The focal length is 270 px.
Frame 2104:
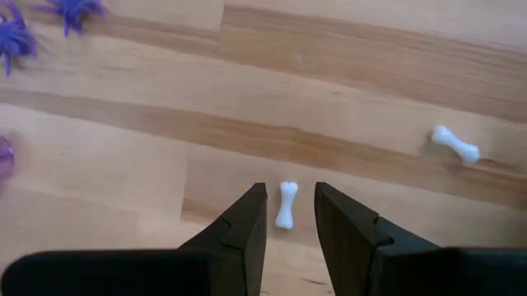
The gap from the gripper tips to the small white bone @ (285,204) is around 3.4 cm.
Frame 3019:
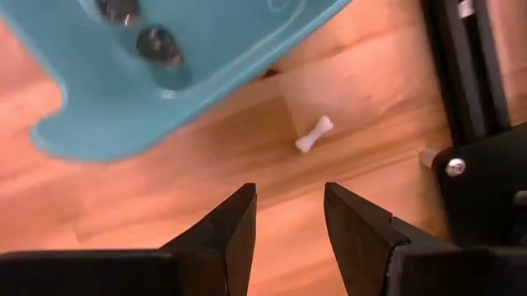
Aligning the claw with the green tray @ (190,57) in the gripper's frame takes 5.6 cm left and 5.0 cm up.
